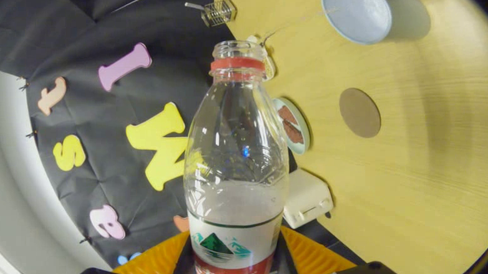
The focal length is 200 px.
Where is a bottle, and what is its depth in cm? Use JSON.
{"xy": [238, 157], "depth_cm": 9.4}
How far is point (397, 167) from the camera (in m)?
0.265
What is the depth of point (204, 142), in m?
0.098
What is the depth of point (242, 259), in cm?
10.0
